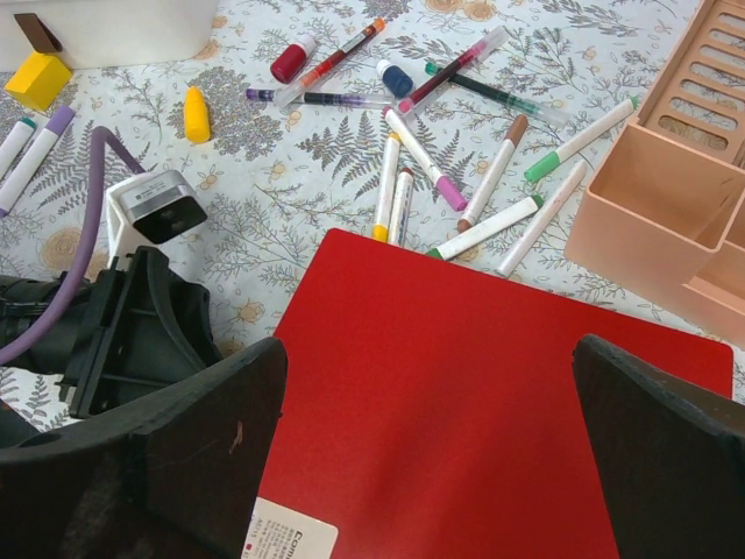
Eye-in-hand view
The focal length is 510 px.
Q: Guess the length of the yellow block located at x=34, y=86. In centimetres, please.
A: Roughly 5.5 centimetres at its longest.
